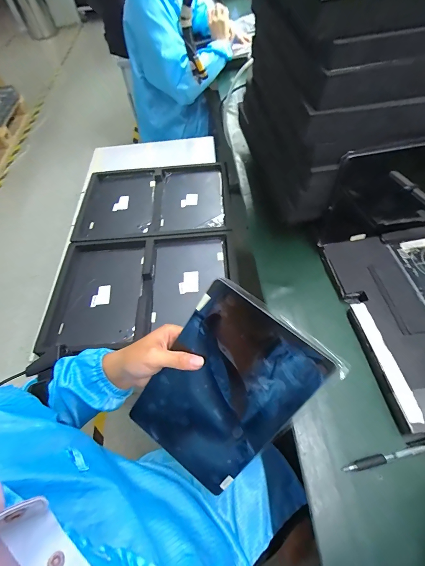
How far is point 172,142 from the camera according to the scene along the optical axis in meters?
0.960

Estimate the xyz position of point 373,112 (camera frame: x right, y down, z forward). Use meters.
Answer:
(0.205, -0.217, 0.353)

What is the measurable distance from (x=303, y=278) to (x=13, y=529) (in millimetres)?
467

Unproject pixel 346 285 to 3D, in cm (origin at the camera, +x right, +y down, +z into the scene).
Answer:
(22.6, 0.5, 46.8)

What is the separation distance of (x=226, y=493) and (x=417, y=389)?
34.0cm

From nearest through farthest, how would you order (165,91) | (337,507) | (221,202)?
1. (337,507)
2. (221,202)
3. (165,91)

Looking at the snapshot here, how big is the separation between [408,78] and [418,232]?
0.865 ft

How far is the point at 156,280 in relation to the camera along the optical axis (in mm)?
642

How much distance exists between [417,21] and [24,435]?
0.573 meters

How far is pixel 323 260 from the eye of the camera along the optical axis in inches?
19.87

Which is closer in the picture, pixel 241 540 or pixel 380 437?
pixel 380 437

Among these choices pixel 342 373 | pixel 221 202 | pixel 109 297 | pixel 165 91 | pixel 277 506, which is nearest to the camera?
pixel 342 373

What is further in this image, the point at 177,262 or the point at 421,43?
the point at 177,262

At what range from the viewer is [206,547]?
1.183ft

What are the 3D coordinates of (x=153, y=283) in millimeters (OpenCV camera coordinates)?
(-137, 0, 638)

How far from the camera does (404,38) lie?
30.3cm

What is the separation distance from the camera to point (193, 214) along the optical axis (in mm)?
756

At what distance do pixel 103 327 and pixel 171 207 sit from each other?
0.367 meters

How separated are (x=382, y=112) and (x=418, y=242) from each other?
0.802ft

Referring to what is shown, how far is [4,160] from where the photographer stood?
66.45 inches

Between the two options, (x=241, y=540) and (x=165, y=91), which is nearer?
(x=241, y=540)

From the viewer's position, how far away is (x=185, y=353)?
0.347 m

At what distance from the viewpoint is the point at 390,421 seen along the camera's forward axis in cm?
37.3
